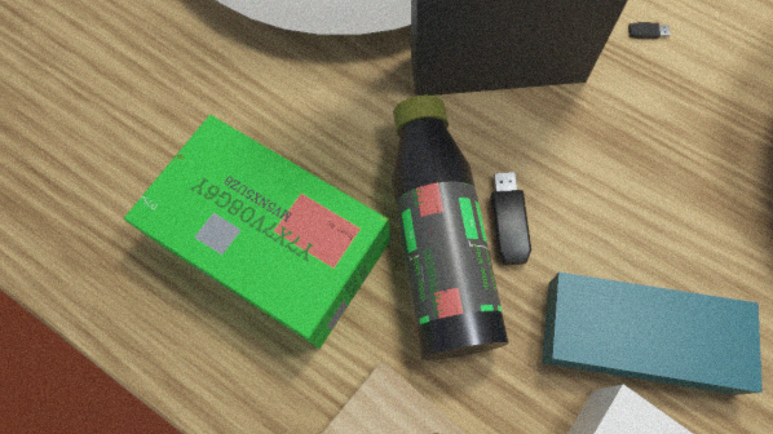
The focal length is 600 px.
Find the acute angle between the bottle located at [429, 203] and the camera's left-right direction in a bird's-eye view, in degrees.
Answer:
82°
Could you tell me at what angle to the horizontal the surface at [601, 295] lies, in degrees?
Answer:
0°
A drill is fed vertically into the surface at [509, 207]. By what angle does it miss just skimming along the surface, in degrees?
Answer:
90°
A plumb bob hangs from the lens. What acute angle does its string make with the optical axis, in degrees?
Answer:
19°
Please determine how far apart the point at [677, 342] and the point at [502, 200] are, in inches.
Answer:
4.5 in
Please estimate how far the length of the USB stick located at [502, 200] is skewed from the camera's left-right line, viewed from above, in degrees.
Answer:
87°
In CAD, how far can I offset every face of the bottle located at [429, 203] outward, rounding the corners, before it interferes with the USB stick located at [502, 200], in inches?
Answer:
0.4 in
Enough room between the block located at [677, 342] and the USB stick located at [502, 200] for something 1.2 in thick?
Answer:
no
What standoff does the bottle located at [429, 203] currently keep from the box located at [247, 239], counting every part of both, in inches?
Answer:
0.2 in
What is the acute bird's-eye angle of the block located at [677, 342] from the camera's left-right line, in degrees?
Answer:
10°
